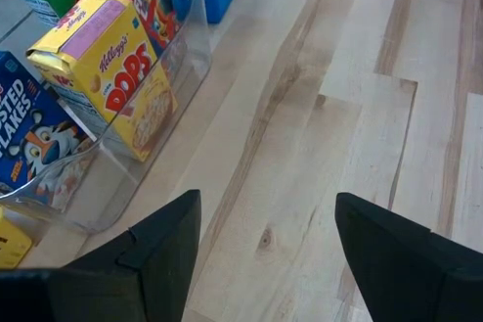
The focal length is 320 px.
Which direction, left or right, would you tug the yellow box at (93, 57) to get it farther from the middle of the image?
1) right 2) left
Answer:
2
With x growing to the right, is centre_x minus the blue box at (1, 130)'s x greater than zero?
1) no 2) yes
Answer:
2
